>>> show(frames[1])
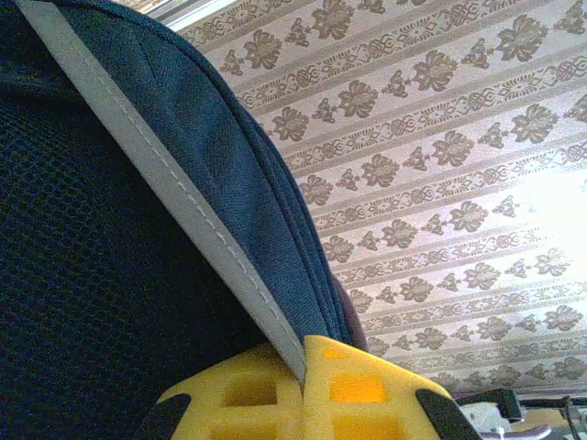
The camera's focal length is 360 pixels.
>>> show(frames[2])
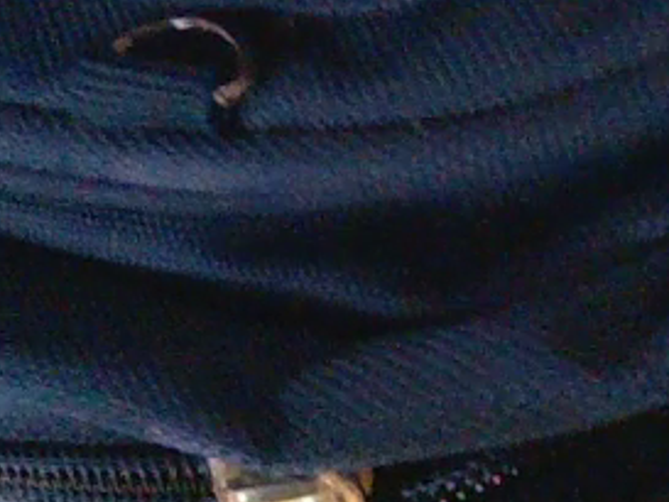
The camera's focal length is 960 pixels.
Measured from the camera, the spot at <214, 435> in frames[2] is 75 mm away.
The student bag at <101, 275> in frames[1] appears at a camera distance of 83 mm.
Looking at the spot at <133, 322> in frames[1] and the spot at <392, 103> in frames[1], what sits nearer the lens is the spot at <133, 322> in frames[1].
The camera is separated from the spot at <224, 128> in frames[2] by 70 mm.
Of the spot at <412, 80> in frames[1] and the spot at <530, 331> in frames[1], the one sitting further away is the spot at <530, 331> in frames[1].
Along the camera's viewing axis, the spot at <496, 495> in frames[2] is 81 mm out.
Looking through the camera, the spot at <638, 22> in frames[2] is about 64 mm away.
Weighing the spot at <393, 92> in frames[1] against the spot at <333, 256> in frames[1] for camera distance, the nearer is the spot at <393, 92> in frames[1].
